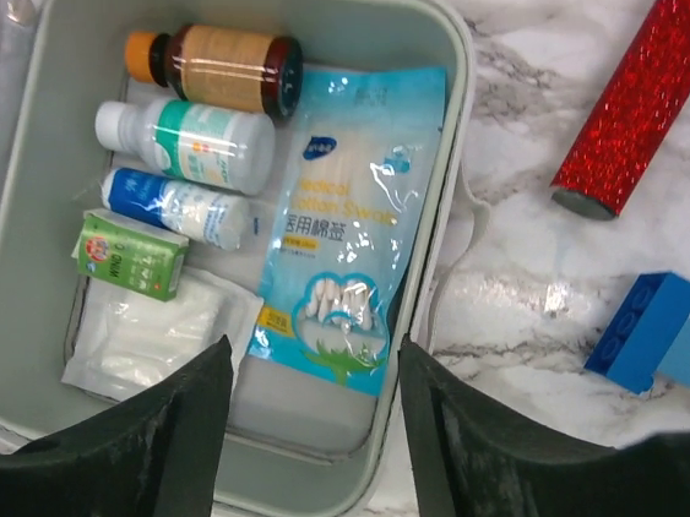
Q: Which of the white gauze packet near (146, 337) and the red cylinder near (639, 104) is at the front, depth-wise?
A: The red cylinder, I think.
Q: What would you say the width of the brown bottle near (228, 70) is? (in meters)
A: The brown bottle near (228, 70): about 0.042 m.
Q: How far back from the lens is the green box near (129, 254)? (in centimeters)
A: About 27.4 cm from the camera.
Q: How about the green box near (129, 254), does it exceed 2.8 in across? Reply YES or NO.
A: NO
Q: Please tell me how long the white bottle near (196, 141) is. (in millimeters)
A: Around 105 mm long.
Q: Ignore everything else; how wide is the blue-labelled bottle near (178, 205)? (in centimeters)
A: 3.0 cm wide.
